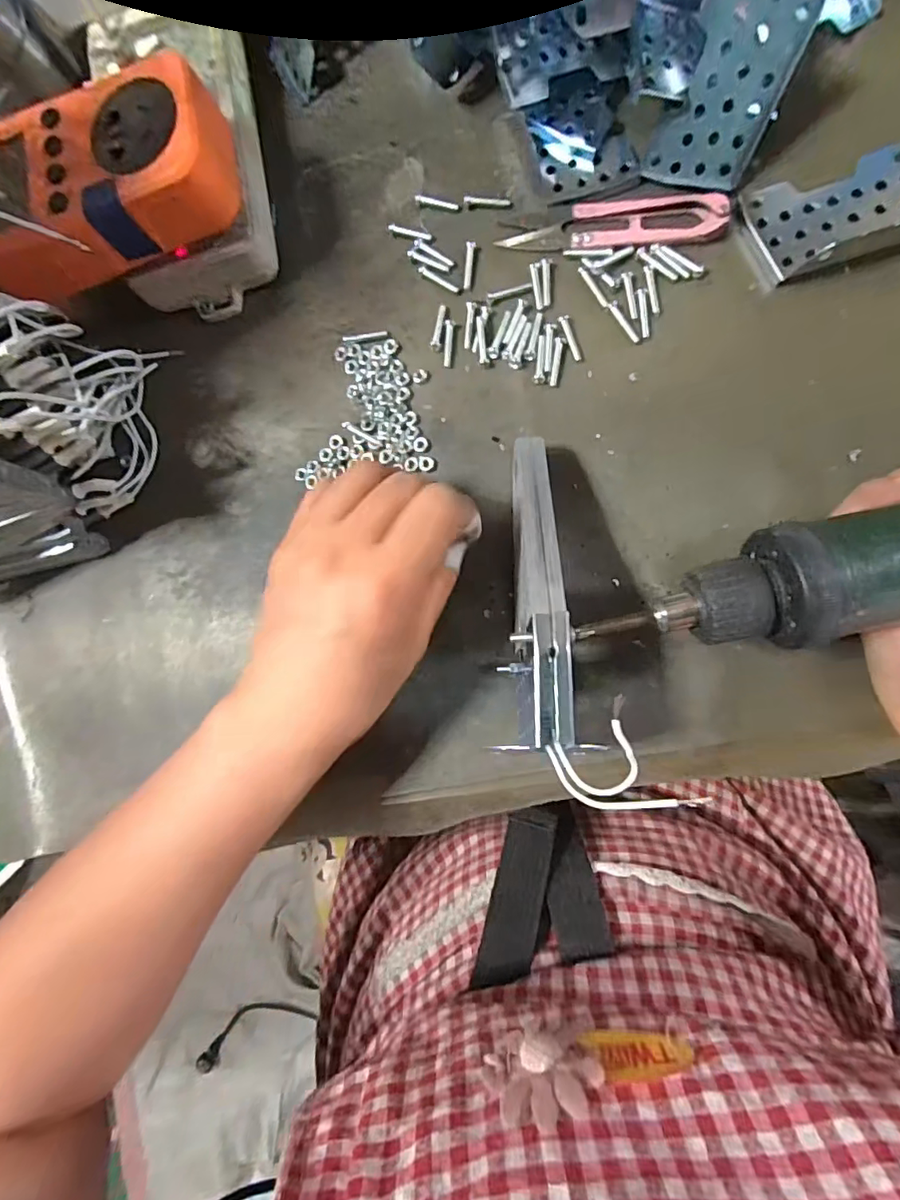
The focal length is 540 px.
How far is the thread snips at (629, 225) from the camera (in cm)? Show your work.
Opposite edges: (499, 240), (730, 225)
True size ≈ 10.8 cm
Size in pixels = √((730 − 499)² + (240 − 225)²) = 231 px
Depth = focal length × true size ÷ size in pixels = 540 × 10.8 ÷ 231 = 25.2 cm
